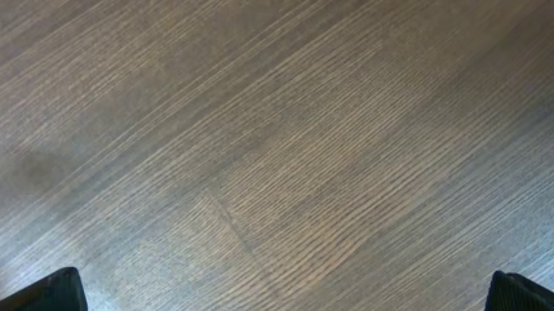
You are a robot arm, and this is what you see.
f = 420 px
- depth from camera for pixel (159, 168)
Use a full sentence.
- From the look of it, pixel (159, 168) is 0.312 m from the camera.
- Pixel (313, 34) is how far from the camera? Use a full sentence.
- Relative to the camera, pixel (313, 34) sits at a depth of 0.306 m.
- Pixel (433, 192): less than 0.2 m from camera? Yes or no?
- No.
